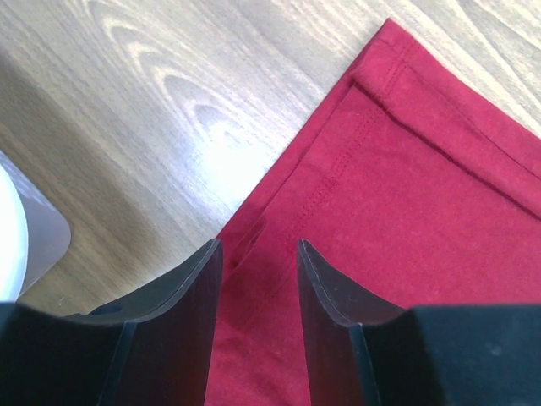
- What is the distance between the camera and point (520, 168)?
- 20.1 centimetres
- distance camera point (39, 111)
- 19.7 centimetres
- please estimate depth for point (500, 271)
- 20.0 centimetres
